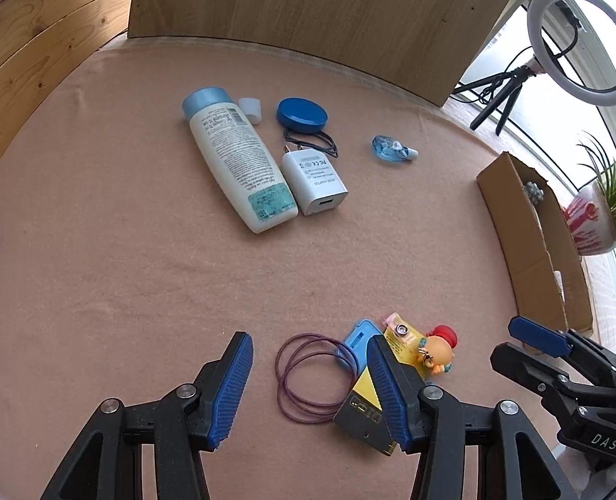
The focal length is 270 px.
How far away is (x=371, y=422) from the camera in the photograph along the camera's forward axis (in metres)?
0.14

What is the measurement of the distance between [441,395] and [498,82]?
0.57 m

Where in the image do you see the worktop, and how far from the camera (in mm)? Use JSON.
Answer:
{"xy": [132, 253], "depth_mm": 149}

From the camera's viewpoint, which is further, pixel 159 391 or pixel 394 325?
pixel 394 325

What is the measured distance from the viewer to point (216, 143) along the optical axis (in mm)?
176

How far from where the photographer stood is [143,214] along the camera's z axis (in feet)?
0.53

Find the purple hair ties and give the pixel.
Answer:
(309, 379)

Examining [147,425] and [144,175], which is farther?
[144,175]

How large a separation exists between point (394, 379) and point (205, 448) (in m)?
0.07

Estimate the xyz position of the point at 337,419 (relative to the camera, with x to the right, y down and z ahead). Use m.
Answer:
(0.017, 0.097, 0.134)

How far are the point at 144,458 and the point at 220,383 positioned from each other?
10.2 cm

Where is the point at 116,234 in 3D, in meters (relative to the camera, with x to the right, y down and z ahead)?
(-0.129, -0.012, 0.150)

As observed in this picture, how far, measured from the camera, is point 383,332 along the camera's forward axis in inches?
7.12

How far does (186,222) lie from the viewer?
6.70 inches

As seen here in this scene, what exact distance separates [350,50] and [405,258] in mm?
330

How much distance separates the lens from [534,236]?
0.22 m

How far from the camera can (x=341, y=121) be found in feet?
0.88

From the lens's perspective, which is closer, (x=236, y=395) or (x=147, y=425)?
(x=147, y=425)

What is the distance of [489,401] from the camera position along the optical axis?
7.21 inches
